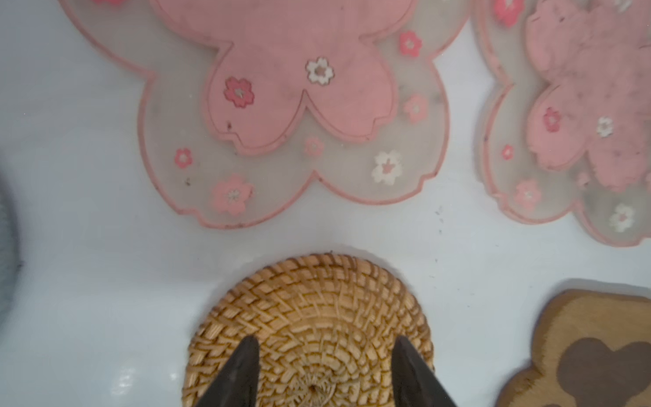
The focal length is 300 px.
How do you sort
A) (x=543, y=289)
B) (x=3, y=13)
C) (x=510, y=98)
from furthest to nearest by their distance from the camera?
(x=543, y=289) > (x=510, y=98) > (x=3, y=13)

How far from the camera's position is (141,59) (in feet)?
0.33

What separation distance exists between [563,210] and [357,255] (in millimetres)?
105

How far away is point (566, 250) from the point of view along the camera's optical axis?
15.1 centimetres

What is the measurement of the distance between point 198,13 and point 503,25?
0.13m

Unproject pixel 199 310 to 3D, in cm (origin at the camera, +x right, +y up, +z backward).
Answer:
(-4.9, -3.9, -11.8)

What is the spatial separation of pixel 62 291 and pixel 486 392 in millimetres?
189

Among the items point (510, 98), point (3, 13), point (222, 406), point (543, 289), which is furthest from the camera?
point (543, 289)

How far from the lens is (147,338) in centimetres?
11.6

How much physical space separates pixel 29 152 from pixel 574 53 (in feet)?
0.74

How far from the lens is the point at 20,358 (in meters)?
0.11

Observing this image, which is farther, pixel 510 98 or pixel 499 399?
pixel 499 399

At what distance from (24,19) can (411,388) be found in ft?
0.51

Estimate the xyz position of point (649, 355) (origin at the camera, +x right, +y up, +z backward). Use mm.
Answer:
(176, -77, -165)

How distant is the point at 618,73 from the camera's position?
0.14m

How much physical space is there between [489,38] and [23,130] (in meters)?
0.18

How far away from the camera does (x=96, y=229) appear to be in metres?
0.11

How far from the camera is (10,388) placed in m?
0.11

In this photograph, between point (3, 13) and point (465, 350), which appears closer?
point (3, 13)

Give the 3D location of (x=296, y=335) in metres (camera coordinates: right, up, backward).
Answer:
(-0.012, -0.050, -0.124)

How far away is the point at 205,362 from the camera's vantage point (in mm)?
118

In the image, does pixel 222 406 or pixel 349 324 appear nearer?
pixel 222 406

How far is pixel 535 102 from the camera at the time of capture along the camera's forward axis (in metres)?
0.13
